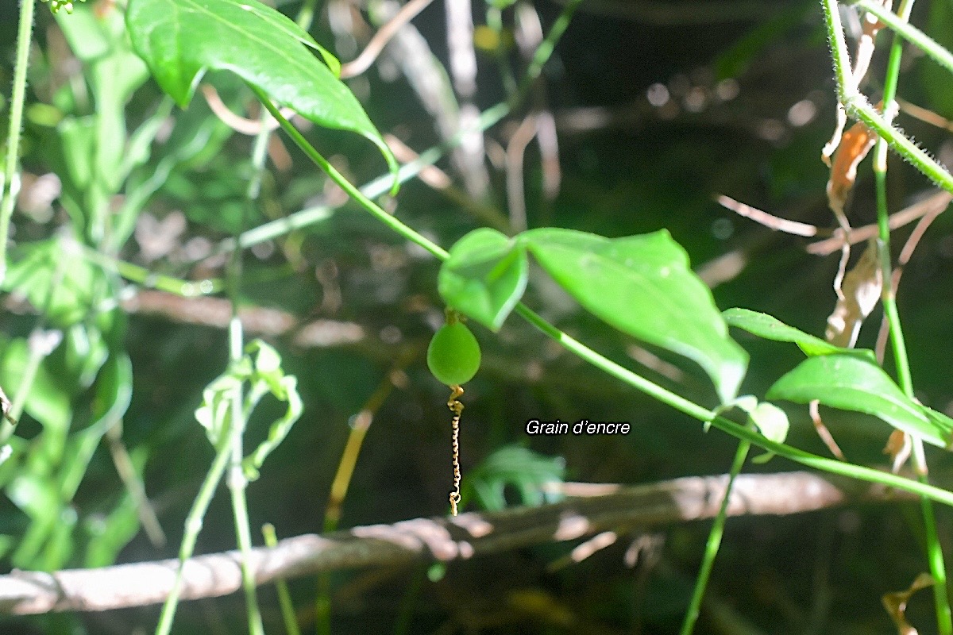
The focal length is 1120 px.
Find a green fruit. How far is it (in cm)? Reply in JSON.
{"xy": [453, 354], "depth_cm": 24.5}
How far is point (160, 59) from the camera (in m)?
0.209
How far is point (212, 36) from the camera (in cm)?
21.3
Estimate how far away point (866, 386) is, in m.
0.225
